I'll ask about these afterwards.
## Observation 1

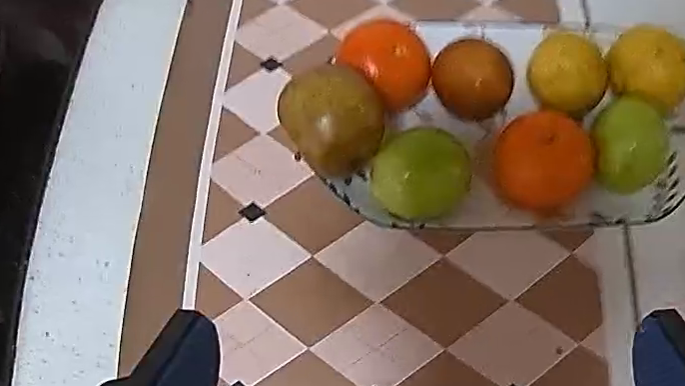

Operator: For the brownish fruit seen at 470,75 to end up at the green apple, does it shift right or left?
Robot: right
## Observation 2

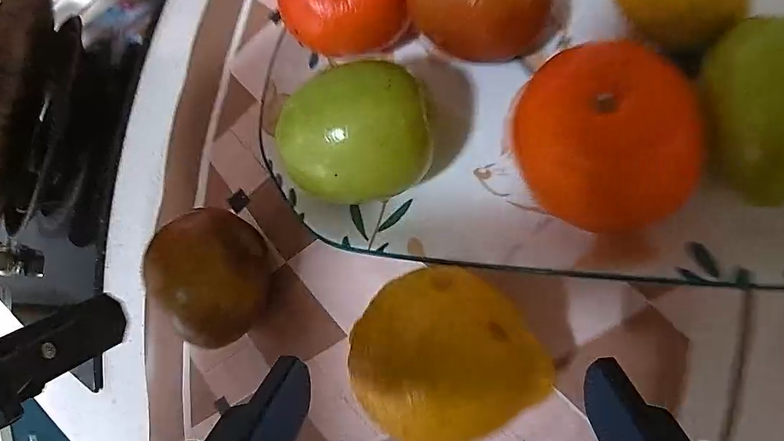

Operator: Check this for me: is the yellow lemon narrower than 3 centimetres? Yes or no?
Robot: No
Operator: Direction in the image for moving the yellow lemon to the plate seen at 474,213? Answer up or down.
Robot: up
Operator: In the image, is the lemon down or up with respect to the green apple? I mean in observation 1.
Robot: up
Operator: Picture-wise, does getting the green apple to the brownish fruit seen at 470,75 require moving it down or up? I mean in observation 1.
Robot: up
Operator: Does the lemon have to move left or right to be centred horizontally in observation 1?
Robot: left
